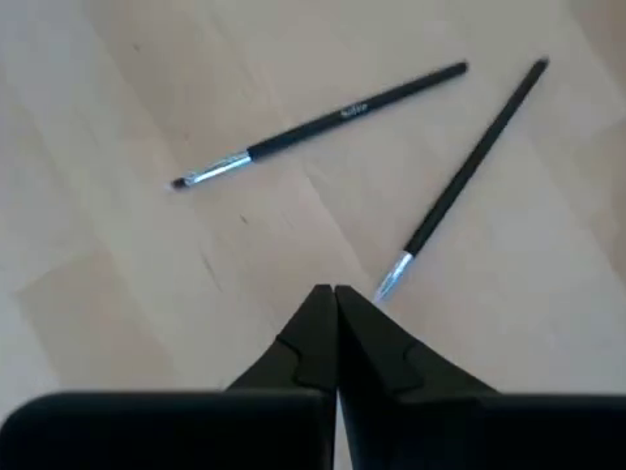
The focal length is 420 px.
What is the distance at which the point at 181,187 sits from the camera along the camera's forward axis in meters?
0.187

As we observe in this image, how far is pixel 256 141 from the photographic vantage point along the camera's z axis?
18.9 cm

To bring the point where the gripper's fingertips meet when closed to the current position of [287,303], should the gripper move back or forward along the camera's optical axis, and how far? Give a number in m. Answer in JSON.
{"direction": "forward", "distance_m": 0.076}

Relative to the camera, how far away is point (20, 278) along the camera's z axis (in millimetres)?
185

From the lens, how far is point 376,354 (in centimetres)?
7.0

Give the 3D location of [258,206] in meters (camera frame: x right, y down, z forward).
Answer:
(-0.024, -0.013, 0.188)

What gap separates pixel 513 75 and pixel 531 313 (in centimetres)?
10.6

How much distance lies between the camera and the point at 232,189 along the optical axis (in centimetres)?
18.8

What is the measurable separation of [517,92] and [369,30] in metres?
0.071

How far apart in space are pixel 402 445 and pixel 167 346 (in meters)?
0.149

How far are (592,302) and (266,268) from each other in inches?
5.61

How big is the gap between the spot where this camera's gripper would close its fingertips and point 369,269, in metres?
0.080

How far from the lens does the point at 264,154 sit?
187 millimetres

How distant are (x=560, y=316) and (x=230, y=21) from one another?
0.646 feet

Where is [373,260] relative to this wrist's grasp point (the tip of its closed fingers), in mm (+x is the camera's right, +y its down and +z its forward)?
(20, -7, 78)

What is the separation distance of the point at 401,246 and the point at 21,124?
18.2cm

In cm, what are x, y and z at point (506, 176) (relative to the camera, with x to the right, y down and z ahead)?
(8.5, -2.6, 19.0)

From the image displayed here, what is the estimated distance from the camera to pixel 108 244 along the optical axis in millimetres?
186

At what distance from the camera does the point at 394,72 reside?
0.628 ft

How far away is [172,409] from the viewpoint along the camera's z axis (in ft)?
0.109

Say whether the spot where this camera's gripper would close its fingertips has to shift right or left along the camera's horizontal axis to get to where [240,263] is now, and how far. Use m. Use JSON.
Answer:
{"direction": "left", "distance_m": 0.038}

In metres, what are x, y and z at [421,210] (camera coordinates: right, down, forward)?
(0.048, -0.011, 0.189)
